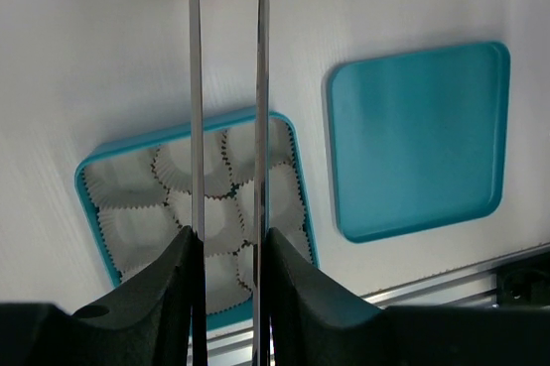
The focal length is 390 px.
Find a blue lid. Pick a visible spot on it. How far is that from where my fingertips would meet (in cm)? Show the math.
Where the fingertips would meet: pixel (230, 236), depth ≈ 14.9 cm
Blue lid: pixel (418, 119), depth ≈ 39.1 cm
Ahead = object depth - fingertip depth = 39.1 - 14.9 = 24.2 cm
Right of the fingertips ≈ 18.4 cm
Down from the fingertips ≈ -8.8 cm
Straight-line distance = √(ahead² + right² + down²) = √(24.2² + 18.4² + (-8.8)²) = 31.6 cm
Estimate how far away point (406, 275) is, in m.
0.45
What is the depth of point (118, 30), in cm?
32.7
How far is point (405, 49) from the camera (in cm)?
36.8
